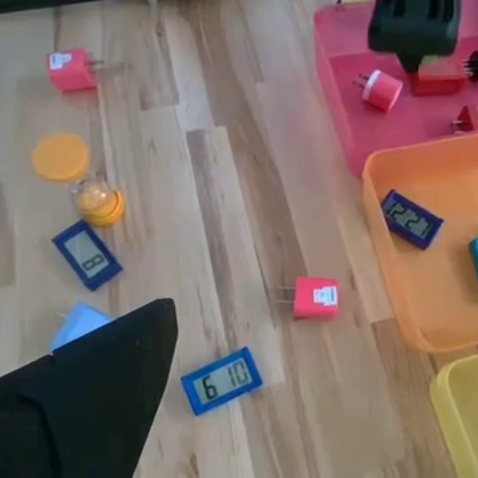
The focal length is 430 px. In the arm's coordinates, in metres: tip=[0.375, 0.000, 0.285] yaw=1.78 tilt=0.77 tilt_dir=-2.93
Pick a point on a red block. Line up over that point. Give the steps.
Red block: pixel (315, 298)
Going straight down, the gripper lands at: (312, 394)
Error right in the picture ≈ 0.003 m
Error up in the picture ≈ 0.077 m
Picture right, in the arm's axes = (cos(yaw), sin(yaw)) = (cos(1.78), sin(1.78)) = (-0.208, 0.978)
Picture up, in the arm's axes = (-sin(yaw), cos(yaw)) = (-0.978, -0.208)
Move = error right * picture right + error up * picture up = 0.003 * (-0.208, 0.978) + 0.077 * (-0.978, -0.208) = (-0.076, -0.013) m
New position = tip + move = (0.375, 0.000) + (-0.076, -0.013) = (0.299, -0.013) m
Distance to move = sqrt((-0.076)^2 + (-0.013)^2) = 0.077 m
Lined up before the move (within 0.02 m)? 0.077 >= 0.02, so no
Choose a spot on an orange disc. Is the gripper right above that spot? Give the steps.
Orange disc: pixel (61, 157)
Going straight down, the gripper lands at: (312, 394)
Error right in the picture ≈ -0.201 m
Error up in the picture ≈ 0.170 m
Picture right, in the arm's axes = (cos(yaw), sin(yaw)) = (cos(1.78), sin(1.78)) = (-0.208, 0.978)
Picture up, in the arm's axes = (-sin(yaw), cos(yaw)) = (-0.978, -0.208)
Move = error right * picture right + error up * picture up = -0.201 * (-0.208, 0.978) + 0.170 * (-0.978, -0.208) = (-0.124, -0.232) m
New position = tip + move = (0.375, 0.000) + (-0.124, -0.232) = (0.251, -0.232) m
Distance to move = sqrt((-0.124)^2 + (-0.232)^2) = 0.263 m
Lined up (within 0.02 m)? 0.263 >= 0.02, so no
